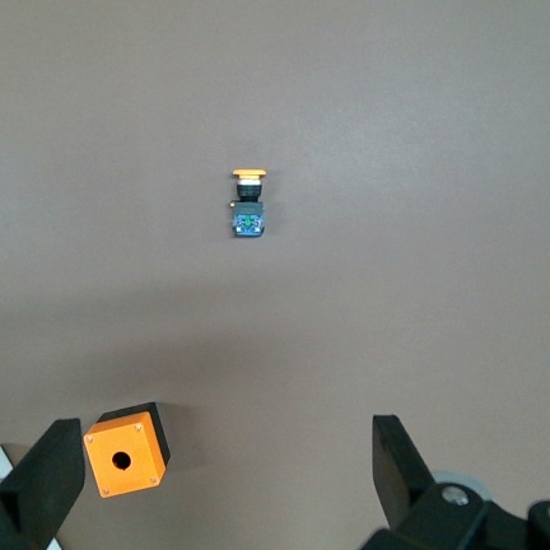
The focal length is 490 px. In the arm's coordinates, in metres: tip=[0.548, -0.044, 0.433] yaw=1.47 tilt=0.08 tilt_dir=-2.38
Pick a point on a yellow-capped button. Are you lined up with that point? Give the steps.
Yellow-capped button: pixel (250, 206)
Where the gripper would land: (269, 272)
Error right in the picture ≈ -0.021 m
Error up in the picture ≈ 0.078 m
Picture right, in the arm's axes = (cos(yaw), sin(yaw)) = (cos(1.47), sin(1.47)) = (0.101, 0.995)
Picture up, in the arm's axes = (-sin(yaw), cos(yaw)) = (-0.995, 0.101)
Move = error right × picture right + error up × picture up = -0.021 × (0.101, 0.995) + 0.078 × (-0.995, 0.101) = (-0.080, -0.013) m
New position = tip + move = (0.548, -0.044) + (-0.080, -0.013) = (0.468, -0.057) m
Length of the move = √((-0.080)² + (-0.013)²) = 0.081 m
Lined up (within 0.02 m)? 0.081 ≥ 0.02, so no
